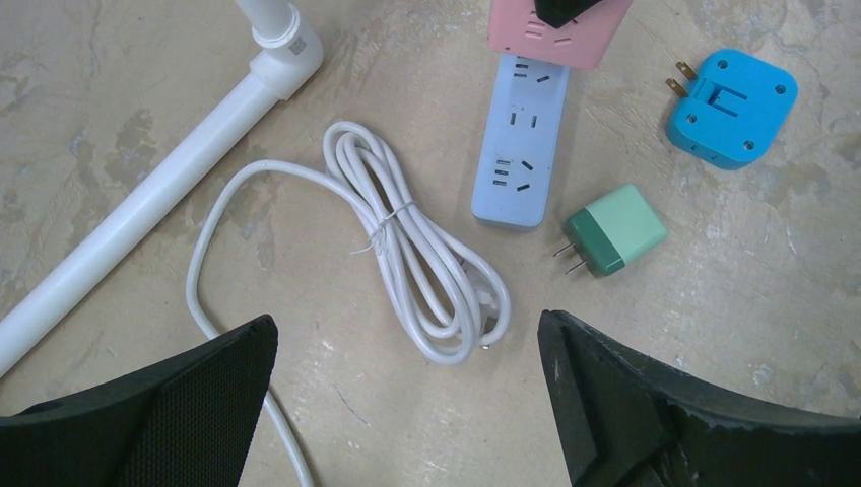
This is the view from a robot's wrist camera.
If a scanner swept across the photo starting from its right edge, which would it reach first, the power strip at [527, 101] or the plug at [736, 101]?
the plug
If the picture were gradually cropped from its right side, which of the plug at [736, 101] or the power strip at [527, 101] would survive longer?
the power strip
